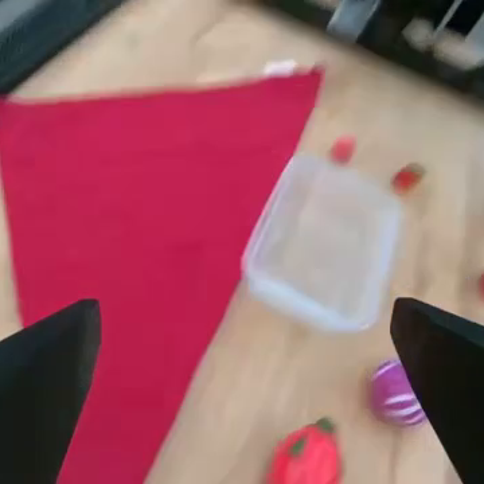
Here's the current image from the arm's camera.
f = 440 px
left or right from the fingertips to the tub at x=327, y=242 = right
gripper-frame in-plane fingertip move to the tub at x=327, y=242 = 11.1 cm right, then 9.8 cm down
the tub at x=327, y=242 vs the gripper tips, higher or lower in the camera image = higher
